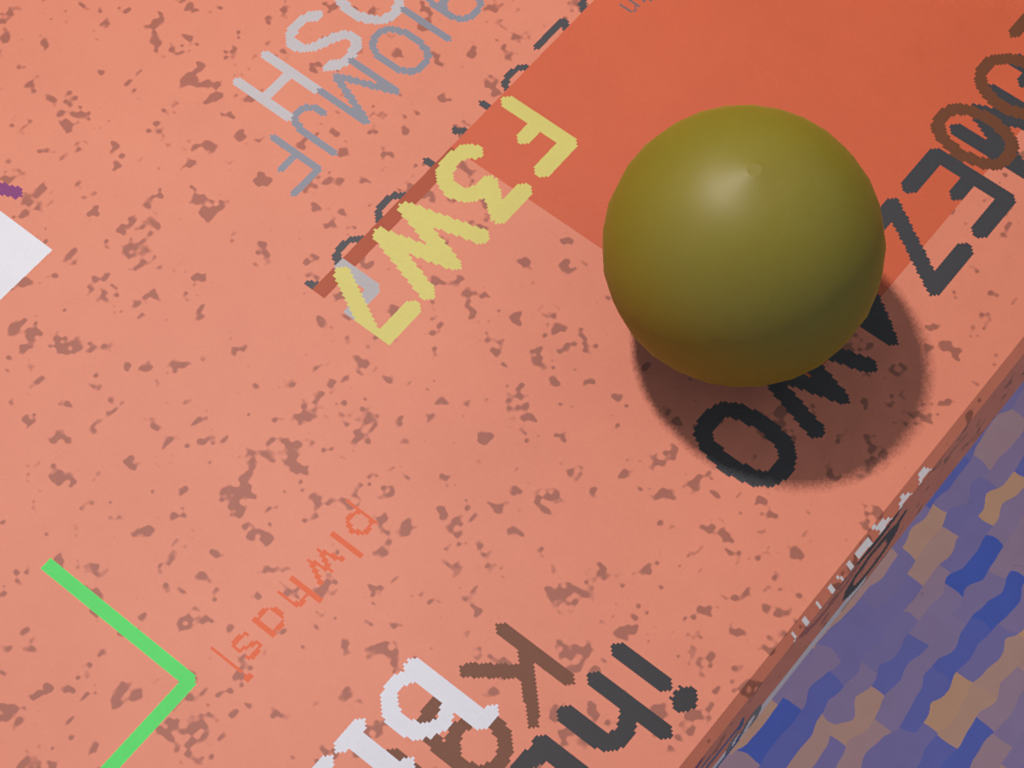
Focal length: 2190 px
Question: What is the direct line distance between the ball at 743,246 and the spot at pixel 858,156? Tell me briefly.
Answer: Approximately 3.2 inches.

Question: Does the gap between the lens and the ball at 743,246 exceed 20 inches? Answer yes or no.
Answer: No

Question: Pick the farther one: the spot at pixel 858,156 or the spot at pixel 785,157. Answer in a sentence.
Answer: The spot at pixel 858,156 is more distant.

